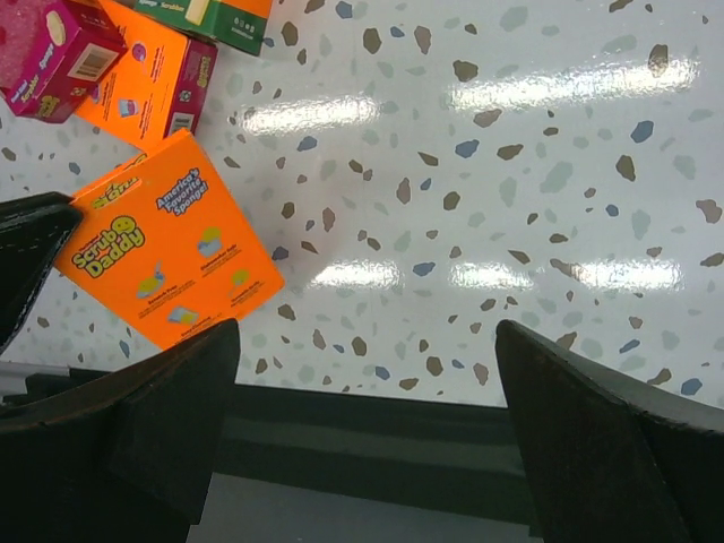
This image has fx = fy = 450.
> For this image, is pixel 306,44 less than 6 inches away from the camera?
nope
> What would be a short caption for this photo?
Sponge boxes on a speckled surface
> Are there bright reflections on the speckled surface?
Yes, several bright patches of light reflect off it.
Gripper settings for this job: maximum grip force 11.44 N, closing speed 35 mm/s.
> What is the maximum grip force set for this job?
11.44 N
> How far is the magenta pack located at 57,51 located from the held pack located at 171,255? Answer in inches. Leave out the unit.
8.0
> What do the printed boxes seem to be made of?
Thin cardboard
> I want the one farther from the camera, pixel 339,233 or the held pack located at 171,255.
pixel 339,233
